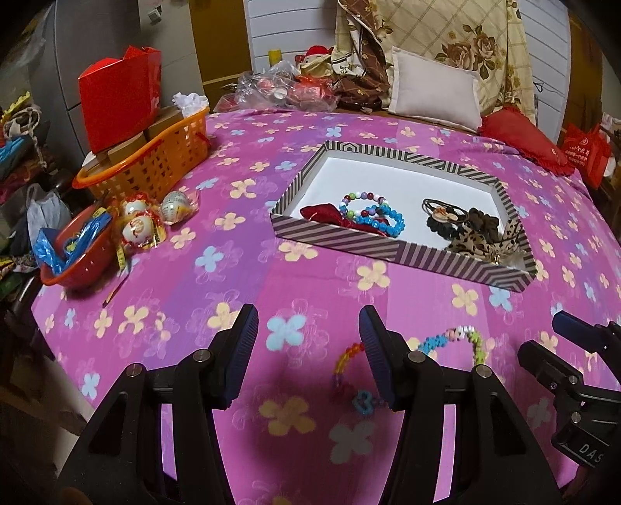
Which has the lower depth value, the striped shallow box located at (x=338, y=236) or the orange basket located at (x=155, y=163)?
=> The striped shallow box
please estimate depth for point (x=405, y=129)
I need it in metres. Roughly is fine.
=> 0.54 metres
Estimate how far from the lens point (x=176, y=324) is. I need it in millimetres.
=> 218 millimetres
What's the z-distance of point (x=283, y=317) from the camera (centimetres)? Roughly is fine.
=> 22 centimetres
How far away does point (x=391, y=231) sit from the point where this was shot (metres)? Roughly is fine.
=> 0.27 metres
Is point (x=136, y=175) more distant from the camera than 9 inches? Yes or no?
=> Yes
